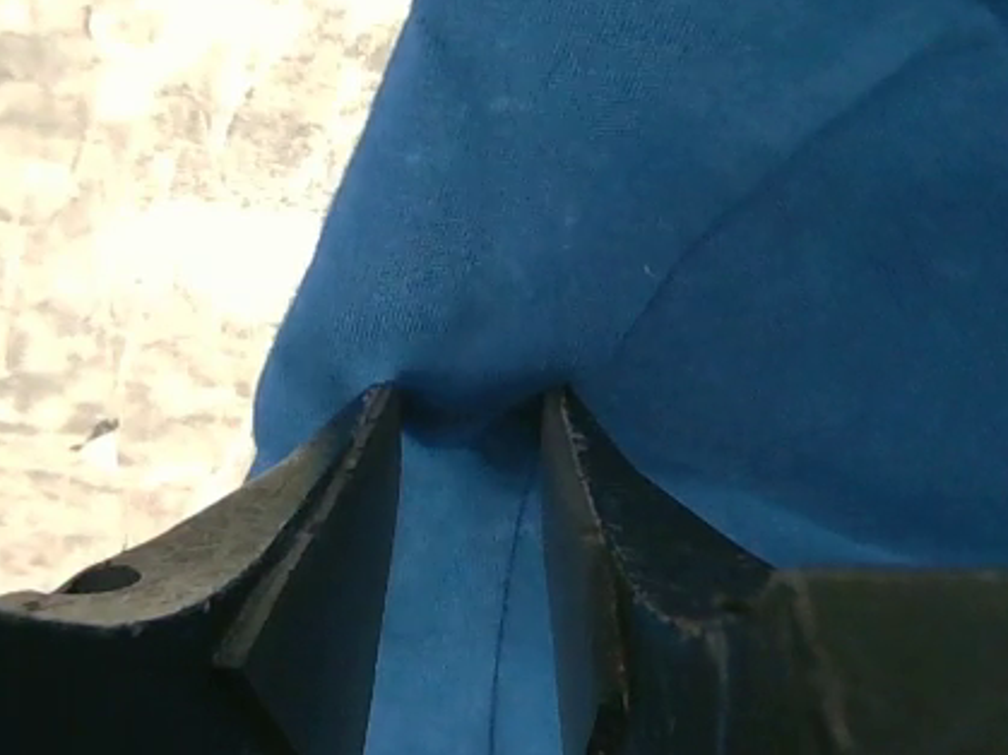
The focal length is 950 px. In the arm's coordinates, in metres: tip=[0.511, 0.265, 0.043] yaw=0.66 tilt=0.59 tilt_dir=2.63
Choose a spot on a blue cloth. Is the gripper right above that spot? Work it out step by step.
Blue cloth: at (809, 123)
Spot straight below the gripper: (472, 397)
Error right in the image ≈ 0.047 m
Error up in the image ≈ 0.044 m
Image right, in the arm's axes = (cos(yaw), sin(yaw)) = (cos(0.66), sin(0.66)) = (0.790, 0.613)
Image up, in the arm's axes = (-sin(yaw), cos(yaw)) = (-0.613, 0.790)
Move = error right * image right + error up * image up = 0.047 * (0.790, 0.613) + 0.044 * (-0.613, 0.790) = (0.010, 0.064) m
Goal = tip + move = (0.511, 0.265) + (0.010, 0.064) = (0.521, 0.329) m
Length of the move = sqrt(0.010^2 + 0.064^2) = 0.065 m
Lined up (within 0.02 m)? 0.065 >= 0.02, so no
